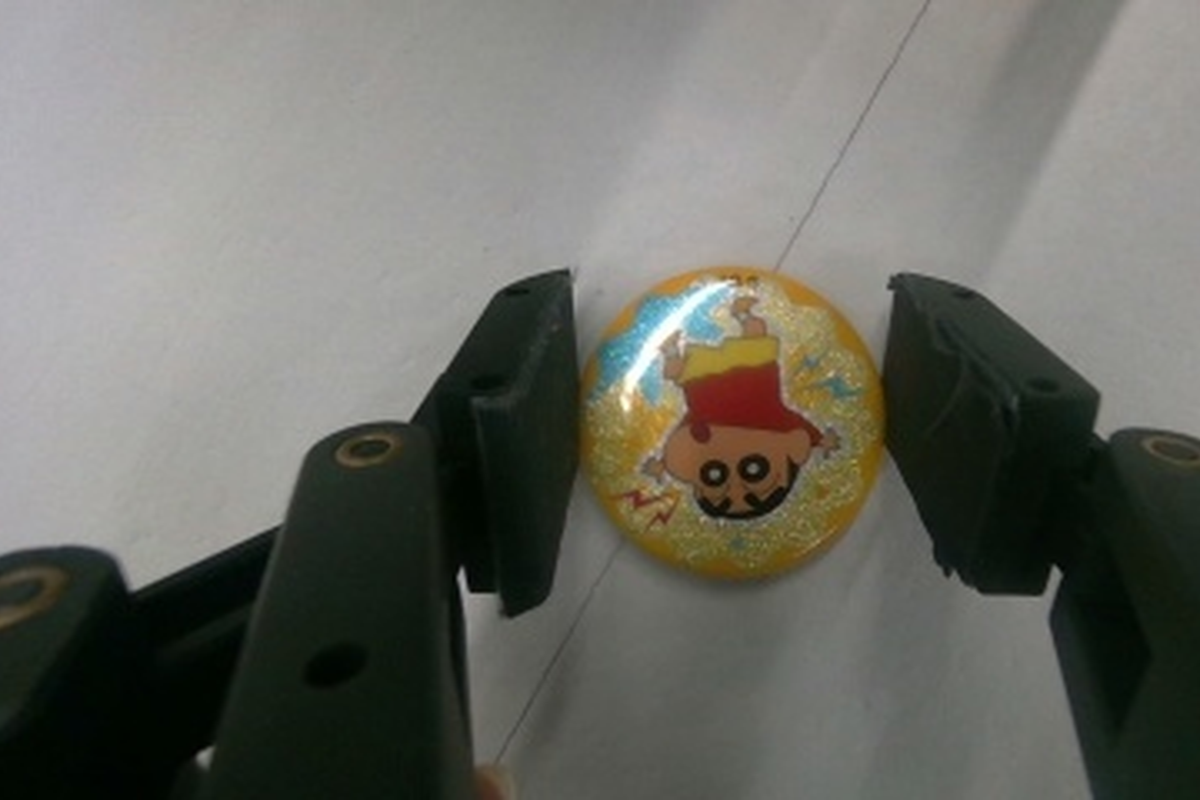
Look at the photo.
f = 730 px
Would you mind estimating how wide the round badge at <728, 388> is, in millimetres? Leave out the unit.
39
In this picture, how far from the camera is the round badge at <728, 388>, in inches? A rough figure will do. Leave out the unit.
4
